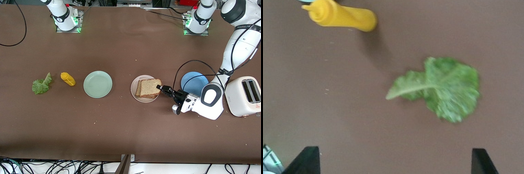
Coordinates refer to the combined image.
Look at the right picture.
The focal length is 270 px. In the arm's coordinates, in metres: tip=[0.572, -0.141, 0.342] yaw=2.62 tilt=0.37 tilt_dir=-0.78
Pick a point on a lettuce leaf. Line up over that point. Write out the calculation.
Lettuce leaf: pixel (441, 87)
Where the gripper would land: (472, 86)
Gap right in the picture: about -0.055 m
Gap up in the picture: about -0.002 m
Picture right, in the arm's axes = (cos(yaw), sin(yaw)) = (cos(2.62), sin(2.62)) = (-0.867, 0.498)
Picture up, in the arm's axes = (-sin(yaw), cos(yaw)) = (-0.498, -0.867)
Move = gap right * picture right + gap up * picture up = -0.055 * (-0.867, 0.498) + (-0.002) * (-0.498, -0.867) = (0.049, -0.026) m
Goal = tip + move = (0.572, -0.141) + (0.049, -0.026) = (0.621, -0.167) m
Distance to move = sqrt(0.049^2 + (-0.026)^2) = 0.055 m
Lined up before moving (within 0.02 m)? 0.055 >= 0.02, so no
